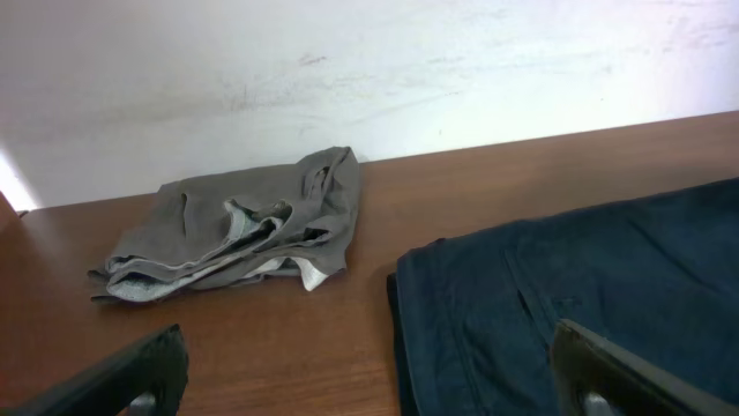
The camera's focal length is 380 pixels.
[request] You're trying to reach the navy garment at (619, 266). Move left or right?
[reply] right
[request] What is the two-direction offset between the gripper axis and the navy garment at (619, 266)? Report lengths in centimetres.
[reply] 22.0 cm to the right; 11.7 cm down
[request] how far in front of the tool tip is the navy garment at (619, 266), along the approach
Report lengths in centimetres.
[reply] 20.1 cm
